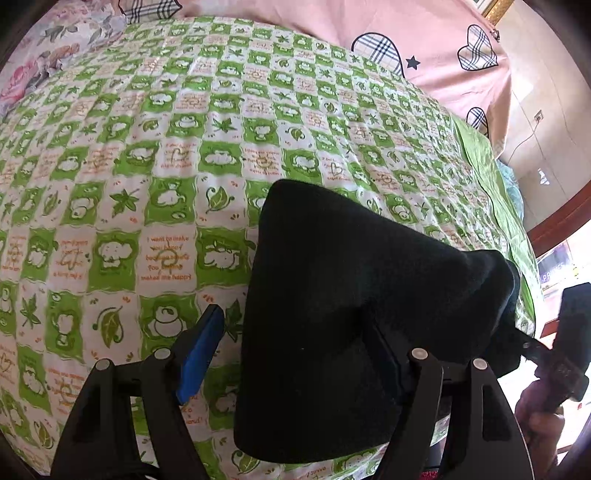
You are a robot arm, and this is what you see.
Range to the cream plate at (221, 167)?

I'd need a view that shows the cream plate, and this one doesn't.

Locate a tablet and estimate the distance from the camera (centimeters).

I can't spot any tablet.

